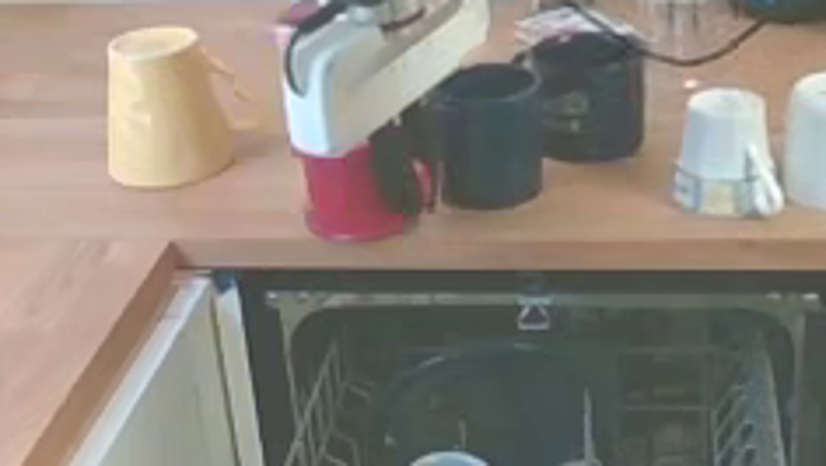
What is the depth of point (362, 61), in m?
0.951
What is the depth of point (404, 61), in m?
0.985
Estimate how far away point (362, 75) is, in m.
0.954
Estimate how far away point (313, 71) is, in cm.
91.6
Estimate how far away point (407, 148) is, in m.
1.017
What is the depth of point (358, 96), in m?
0.950
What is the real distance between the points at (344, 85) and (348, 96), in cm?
0.7
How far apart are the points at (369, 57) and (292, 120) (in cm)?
6.9
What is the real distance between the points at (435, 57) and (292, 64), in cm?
14.0
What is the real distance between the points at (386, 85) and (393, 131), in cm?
4.2
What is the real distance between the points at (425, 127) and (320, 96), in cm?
13.3
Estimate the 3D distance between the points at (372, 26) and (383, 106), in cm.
5.9
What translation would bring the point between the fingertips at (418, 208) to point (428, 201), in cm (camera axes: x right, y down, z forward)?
0.8, -0.5, -0.6
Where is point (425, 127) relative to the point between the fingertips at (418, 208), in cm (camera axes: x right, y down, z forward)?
0.5, -6.1, -2.8
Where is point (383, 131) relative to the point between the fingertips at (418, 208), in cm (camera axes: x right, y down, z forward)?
-2.6, -5.7, -5.4
